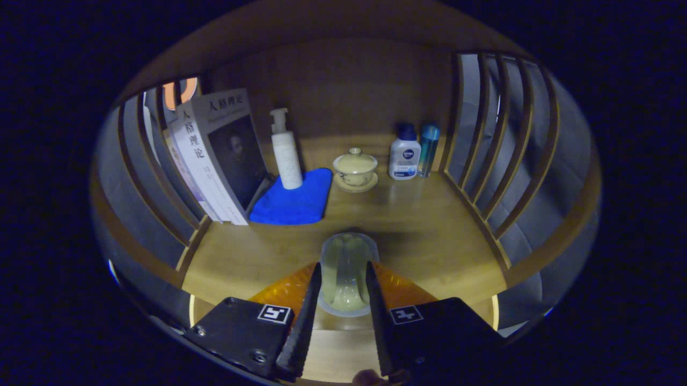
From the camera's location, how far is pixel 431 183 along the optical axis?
349 millimetres

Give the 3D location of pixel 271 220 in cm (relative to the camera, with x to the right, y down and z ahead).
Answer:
(-13.2, 5.0, 27.3)

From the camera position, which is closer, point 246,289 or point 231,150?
point 246,289

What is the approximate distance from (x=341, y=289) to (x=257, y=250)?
16.5 centimetres

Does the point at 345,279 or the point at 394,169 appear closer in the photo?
the point at 345,279

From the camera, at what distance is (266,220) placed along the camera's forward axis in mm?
273

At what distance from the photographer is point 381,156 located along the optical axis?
1.198 ft

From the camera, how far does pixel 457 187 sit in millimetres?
313

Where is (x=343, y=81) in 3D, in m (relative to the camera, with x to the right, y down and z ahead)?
(-0.009, -0.242, 0.252)

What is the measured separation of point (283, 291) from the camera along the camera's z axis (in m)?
0.090

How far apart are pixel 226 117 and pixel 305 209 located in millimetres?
234

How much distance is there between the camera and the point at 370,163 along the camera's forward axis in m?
0.309

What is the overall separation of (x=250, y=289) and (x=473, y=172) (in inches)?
16.91

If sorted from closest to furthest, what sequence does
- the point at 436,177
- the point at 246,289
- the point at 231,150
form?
the point at 246,289
the point at 231,150
the point at 436,177

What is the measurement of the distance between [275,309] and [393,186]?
12.78 inches

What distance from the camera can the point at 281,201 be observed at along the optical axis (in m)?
0.300

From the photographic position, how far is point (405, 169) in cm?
34.4

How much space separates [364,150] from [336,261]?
27.7 centimetres

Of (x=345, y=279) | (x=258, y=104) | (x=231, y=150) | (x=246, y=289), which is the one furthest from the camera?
(x=258, y=104)

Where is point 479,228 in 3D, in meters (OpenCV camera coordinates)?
(0.227, 0.067, 0.231)

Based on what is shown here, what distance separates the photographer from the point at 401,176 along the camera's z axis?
14.05 inches

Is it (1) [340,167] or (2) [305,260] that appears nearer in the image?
(2) [305,260]

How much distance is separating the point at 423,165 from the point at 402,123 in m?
0.118
